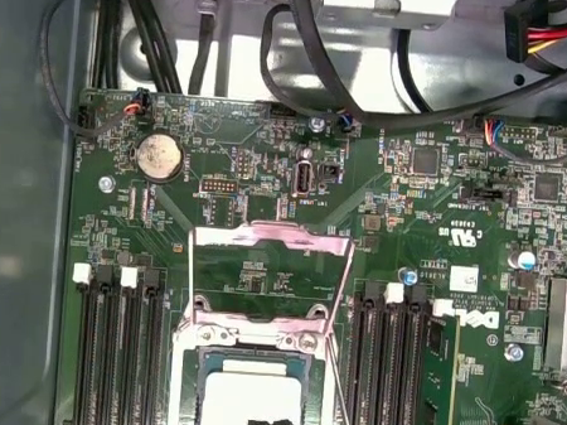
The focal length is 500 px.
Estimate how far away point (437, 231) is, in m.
0.231
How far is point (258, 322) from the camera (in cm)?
22.5
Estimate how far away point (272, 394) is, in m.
0.222
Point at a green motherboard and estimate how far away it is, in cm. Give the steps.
Location: (440, 217)
Edge pixels: (63, 308), (548, 308)
Span in pixels = 548 - 63 = 485 px
True span ≈ 22.5 cm
Distance = focal length · true span / span in pixels = 500 · 22.5 / 485 = 23.2 cm
